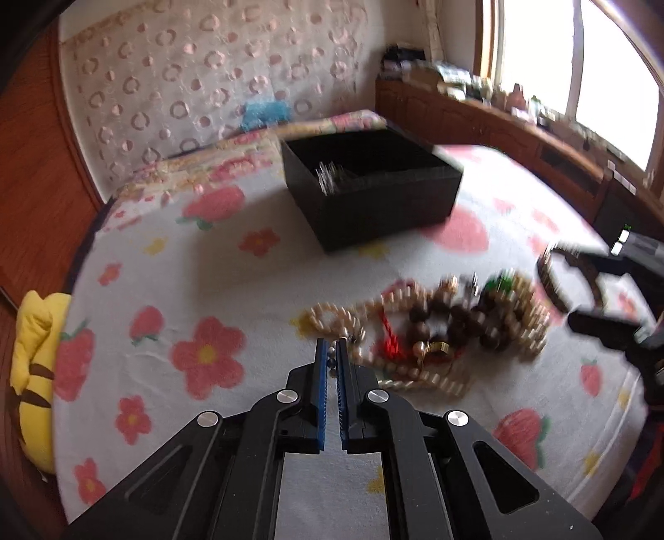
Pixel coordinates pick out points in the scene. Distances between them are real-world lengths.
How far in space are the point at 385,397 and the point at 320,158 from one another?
0.24 metres

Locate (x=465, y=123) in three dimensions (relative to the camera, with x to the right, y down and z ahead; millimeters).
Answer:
(801, -951, 1153)

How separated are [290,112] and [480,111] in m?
1.38

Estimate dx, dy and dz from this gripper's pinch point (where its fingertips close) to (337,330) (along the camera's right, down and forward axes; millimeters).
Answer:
(4, -6, 25)

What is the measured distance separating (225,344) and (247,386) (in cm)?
3.3

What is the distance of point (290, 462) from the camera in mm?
108

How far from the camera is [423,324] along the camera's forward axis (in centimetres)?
14.6

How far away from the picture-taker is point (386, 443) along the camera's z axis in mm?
62

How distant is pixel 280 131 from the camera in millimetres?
1149

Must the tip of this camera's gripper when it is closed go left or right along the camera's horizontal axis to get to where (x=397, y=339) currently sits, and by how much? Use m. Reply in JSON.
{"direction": "right", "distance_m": 0.041}

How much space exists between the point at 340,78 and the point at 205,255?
2.11m

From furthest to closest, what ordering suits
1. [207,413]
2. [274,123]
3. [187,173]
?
[274,123], [187,173], [207,413]

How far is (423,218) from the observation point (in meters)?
0.20

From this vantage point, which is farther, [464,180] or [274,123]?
[274,123]

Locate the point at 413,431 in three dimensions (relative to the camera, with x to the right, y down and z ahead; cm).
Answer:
(2.3, 4.2, 6.1)

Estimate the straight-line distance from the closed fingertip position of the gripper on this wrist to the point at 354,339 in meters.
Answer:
0.03

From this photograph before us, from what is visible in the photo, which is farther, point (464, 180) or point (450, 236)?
point (464, 180)

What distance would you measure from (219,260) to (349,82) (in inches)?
84.88

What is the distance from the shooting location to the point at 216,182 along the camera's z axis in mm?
863

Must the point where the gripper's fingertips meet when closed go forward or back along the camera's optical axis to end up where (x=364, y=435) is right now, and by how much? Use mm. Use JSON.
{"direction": "back", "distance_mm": 65}

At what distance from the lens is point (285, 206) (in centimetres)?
24.5

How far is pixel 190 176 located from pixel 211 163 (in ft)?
0.40

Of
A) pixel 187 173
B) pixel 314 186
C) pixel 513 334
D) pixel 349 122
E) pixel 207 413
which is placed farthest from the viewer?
pixel 349 122

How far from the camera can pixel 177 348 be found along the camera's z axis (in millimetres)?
149

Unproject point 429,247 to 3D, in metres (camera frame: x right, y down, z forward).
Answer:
(0.082, -0.029, 0.203)

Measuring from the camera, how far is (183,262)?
20.0cm
